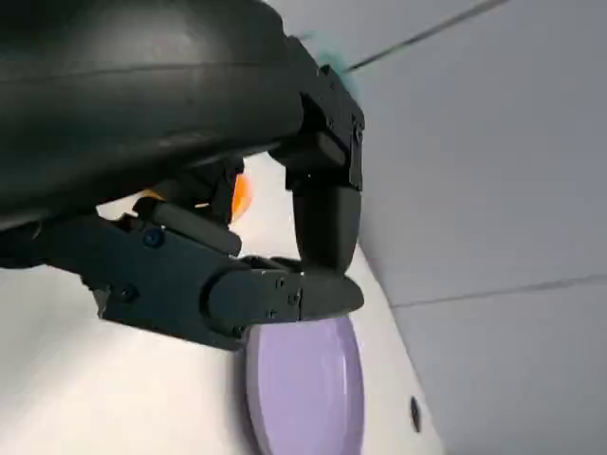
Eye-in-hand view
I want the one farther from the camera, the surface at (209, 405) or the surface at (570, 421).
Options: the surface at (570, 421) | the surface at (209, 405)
the surface at (570, 421)
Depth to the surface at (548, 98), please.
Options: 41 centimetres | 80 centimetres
41 centimetres
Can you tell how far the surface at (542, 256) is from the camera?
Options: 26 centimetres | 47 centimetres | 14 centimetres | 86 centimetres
47 centimetres
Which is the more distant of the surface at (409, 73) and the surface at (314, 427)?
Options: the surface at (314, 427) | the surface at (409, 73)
the surface at (409, 73)
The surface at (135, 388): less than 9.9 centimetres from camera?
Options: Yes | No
No
